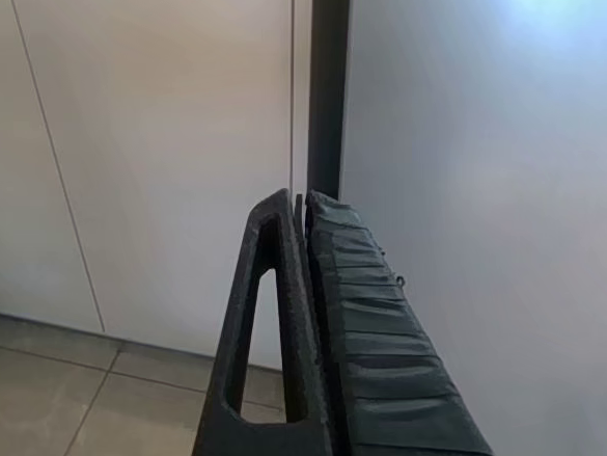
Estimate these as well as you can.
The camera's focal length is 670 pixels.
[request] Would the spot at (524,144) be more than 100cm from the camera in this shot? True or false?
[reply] False.
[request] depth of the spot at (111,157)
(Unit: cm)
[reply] Depth: 80.4cm.
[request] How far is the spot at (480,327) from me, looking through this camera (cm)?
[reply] Looks like 74.3cm.
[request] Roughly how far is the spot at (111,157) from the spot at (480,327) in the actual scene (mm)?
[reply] About 476mm apart.
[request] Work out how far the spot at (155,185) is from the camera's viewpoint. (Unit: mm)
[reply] Looks like 820mm.
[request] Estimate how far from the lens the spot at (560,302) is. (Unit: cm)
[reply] Roughly 69.6cm from the viewpoint.
